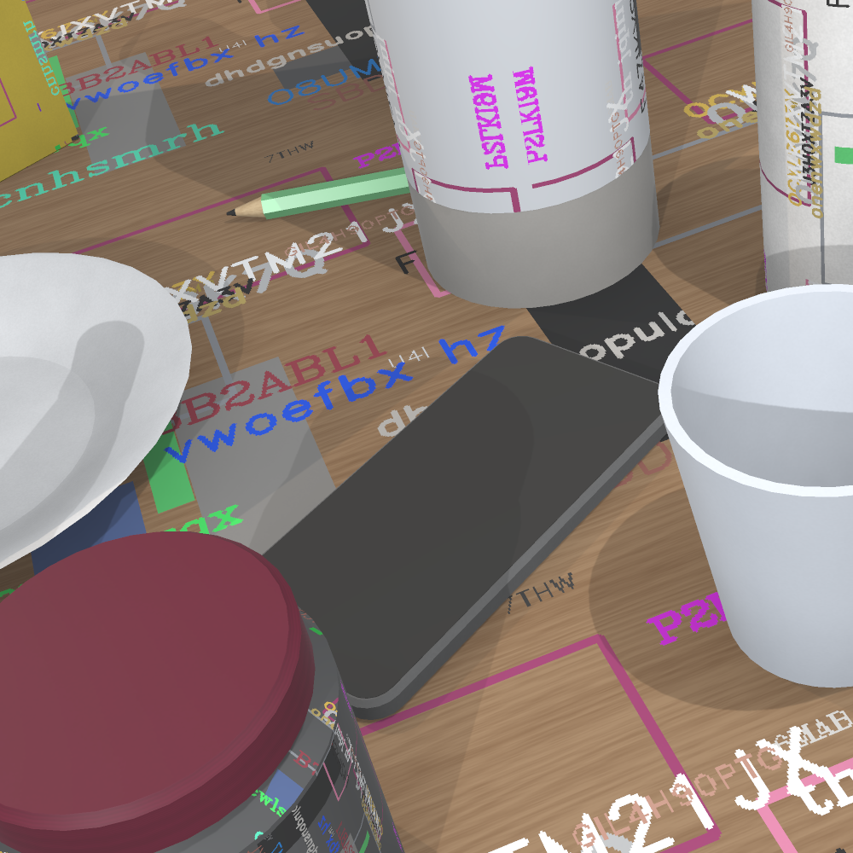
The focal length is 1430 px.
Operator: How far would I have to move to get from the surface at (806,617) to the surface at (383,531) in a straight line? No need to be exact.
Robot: approx. 13cm
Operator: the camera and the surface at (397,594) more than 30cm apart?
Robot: yes
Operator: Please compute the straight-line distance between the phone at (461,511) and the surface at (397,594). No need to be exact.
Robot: approx. 4cm
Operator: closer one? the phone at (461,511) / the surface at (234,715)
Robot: the surface at (234,715)
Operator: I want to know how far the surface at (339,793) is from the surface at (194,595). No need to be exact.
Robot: approx. 5cm
